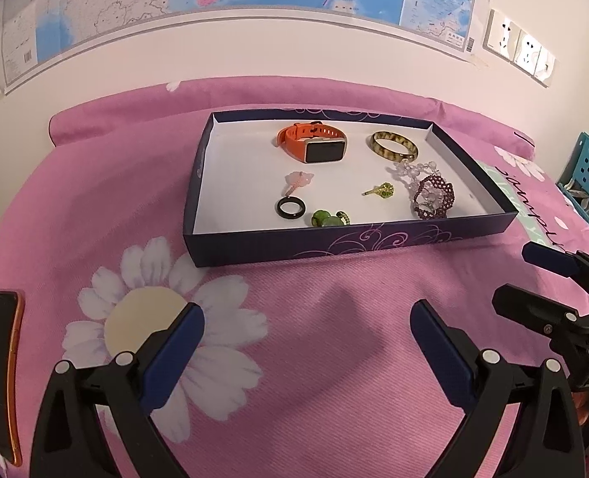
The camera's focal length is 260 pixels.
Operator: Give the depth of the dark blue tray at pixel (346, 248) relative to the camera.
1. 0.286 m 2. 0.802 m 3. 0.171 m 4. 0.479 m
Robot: 3
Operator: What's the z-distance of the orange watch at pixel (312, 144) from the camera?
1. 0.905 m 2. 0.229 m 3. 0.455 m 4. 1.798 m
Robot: 2
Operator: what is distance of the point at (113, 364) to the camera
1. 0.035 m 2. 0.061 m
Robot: 2
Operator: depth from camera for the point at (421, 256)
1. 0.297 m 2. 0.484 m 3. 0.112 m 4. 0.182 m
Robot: 4
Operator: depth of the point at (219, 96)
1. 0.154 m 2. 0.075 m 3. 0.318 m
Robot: 3
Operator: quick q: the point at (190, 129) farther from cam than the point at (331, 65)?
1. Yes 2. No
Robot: 2
